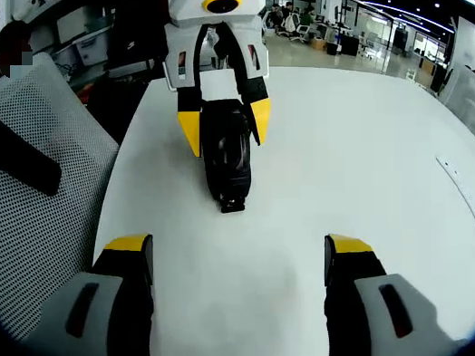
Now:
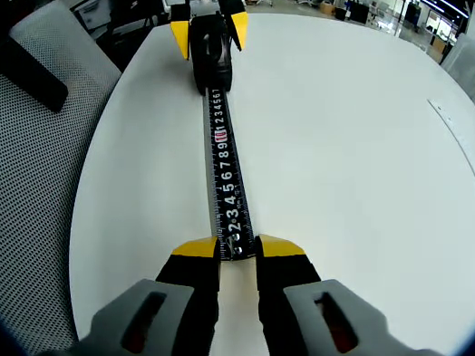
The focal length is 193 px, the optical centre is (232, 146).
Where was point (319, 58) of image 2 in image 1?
[332, 129]
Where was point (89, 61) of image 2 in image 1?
[82, 132]
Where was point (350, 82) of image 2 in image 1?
[365, 158]
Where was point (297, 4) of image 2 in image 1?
[290, 42]
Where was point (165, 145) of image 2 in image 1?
[184, 259]
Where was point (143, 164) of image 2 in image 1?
[163, 279]
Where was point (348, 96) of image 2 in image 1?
[365, 178]
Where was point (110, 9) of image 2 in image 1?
[106, 47]
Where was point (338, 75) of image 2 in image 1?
[353, 150]
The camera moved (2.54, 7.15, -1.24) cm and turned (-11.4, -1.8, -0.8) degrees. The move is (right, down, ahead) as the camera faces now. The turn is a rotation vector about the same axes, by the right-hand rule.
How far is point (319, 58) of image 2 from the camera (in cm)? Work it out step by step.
In image 1: (332, 129)
Lens distortion: too large to triangulate
Estimated depth ≈ 28.8 cm
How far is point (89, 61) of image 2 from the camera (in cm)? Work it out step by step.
In image 1: (82, 132)
Lens distortion: too large to triangulate
Estimated depth ≈ 22.0 cm
